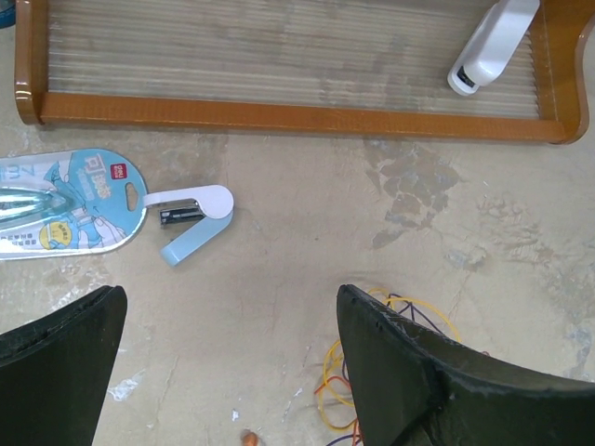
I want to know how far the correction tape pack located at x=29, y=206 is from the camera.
28.1 centimeters
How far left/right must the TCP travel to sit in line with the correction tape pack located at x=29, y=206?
left: 14.9 centimeters
